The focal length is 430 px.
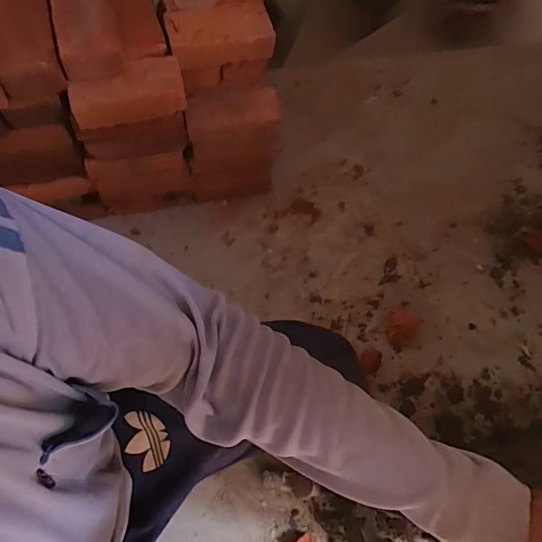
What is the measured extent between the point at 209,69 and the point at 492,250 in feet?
2.219

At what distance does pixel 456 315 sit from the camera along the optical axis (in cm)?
85.5

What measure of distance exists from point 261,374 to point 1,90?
1.669 ft

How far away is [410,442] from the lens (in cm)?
28.1

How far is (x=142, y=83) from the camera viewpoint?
0.581 m

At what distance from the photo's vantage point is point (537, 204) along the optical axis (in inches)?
38.16

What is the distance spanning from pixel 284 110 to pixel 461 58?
51.4 centimetres

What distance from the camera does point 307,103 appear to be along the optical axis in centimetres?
101.2

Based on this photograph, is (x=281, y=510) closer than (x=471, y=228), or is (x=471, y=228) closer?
(x=281, y=510)

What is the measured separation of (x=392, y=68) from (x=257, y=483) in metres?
0.990

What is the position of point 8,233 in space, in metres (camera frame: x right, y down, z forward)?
(-0.123, -0.018, 0.202)

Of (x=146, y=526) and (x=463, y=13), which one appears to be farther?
(x=463, y=13)

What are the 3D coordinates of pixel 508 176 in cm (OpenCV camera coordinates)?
(54.6, -21.7, 98.7)

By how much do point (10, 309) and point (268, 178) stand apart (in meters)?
0.739

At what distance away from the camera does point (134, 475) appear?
0.453m

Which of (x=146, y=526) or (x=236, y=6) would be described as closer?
(x=146, y=526)

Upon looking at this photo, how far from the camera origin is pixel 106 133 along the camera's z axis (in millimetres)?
622

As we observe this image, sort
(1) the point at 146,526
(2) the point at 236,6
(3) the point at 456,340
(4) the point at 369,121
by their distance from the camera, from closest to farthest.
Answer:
(1) the point at 146,526
(2) the point at 236,6
(3) the point at 456,340
(4) the point at 369,121

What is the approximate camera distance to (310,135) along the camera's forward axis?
1002 millimetres

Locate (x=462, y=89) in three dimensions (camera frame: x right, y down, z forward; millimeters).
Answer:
(475, -450, 1069)

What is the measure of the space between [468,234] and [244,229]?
483mm

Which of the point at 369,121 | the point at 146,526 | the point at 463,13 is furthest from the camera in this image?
the point at 463,13

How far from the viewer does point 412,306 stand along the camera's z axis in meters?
0.859
